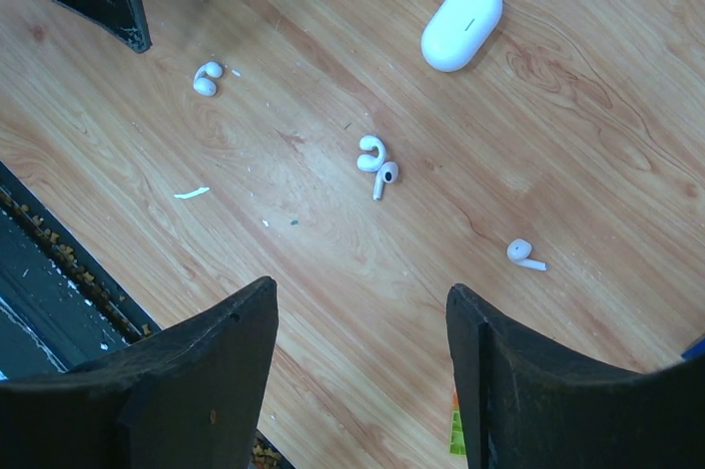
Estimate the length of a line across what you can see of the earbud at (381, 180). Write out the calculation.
Physical size ≈ 2.7 cm
Opposite edges: (373, 190), (396, 164)
Apparent size = √((396 − 373)² + (190 − 164)²) = 35 px
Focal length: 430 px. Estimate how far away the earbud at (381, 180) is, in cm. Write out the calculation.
Depth = focal length × physical size / apparent size = 430 × 2.7 / 35 = 33.2 cm
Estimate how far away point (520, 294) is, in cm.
32.1
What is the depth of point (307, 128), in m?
0.343
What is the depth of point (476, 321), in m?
0.101
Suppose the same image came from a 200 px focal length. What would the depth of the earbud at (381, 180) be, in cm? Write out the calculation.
Depth = focal length × physical size / apparent size = 200 × 2.7 / 35 = 15.4 cm
